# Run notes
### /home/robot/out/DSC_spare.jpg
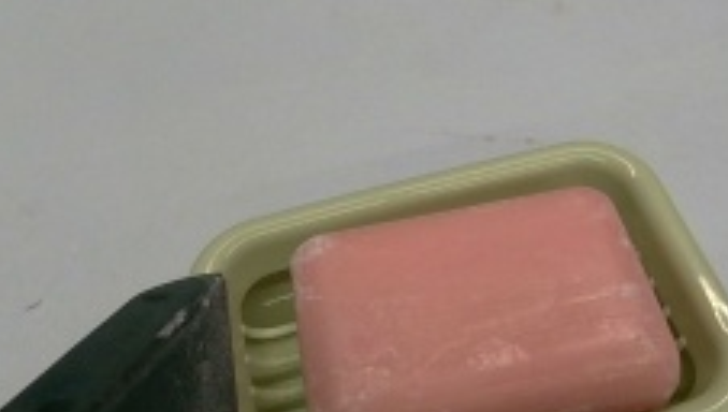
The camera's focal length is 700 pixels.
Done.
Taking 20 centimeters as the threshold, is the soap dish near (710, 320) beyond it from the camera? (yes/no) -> No
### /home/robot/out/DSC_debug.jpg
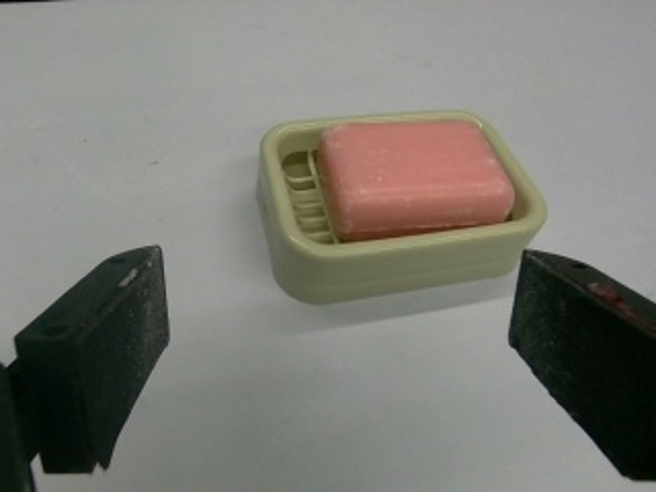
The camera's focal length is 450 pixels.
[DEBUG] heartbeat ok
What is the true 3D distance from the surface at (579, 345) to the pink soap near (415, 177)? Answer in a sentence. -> Going straight from the surface at (579, 345) to the pink soap near (415, 177) covers 11.5 centimeters.
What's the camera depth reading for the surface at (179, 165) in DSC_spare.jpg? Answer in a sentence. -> The surface at (179, 165) in DSC_spare.jpg appears at a camera distance of 24.1 centimeters.
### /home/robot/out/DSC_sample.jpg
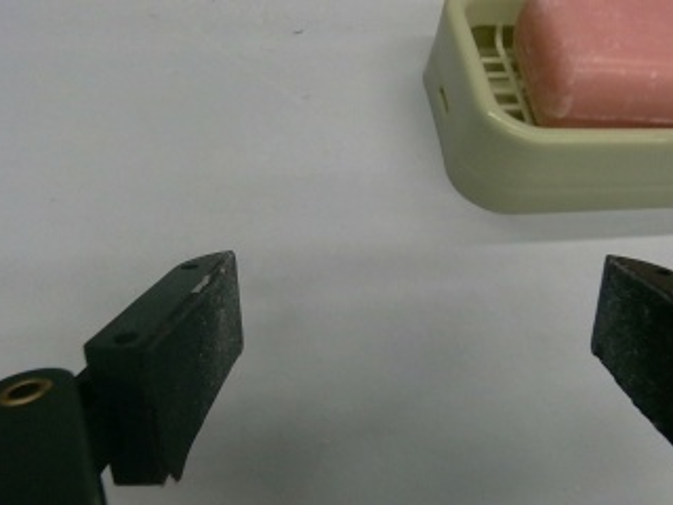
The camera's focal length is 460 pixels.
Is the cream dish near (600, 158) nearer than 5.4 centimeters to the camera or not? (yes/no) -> No
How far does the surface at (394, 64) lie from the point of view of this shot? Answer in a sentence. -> In this image, the depth of the surface at (394, 64) is roughly 19.2 centimeters.
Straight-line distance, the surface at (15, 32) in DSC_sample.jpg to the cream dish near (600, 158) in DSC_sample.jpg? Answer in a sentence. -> The surface at (15, 32) in DSC_sample.jpg and the cream dish near (600, 158) in DSC_sample.jpg are 22.5 centimeters apart.
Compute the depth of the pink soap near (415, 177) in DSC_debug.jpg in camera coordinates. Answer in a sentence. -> The distance between the lens and the pink soap near (415, 177) in DSC_debug.jpg is 18.8 centimeters.
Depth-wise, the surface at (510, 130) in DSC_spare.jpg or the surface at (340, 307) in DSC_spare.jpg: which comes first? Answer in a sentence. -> Between the surface at (510, 130) in DSC_spare.jpg and the surface at (340, 307) in DSC_spare.jpg, the one more in the foreground is the surface at (340, 307) in DSC_spare.jpg.
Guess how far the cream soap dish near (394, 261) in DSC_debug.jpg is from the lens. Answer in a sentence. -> The distance between the lens and the cream soap dish near (394, 261) in DSC_debug.jpg is 18.5 centimeters.
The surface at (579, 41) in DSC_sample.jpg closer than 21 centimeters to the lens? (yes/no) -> Yes
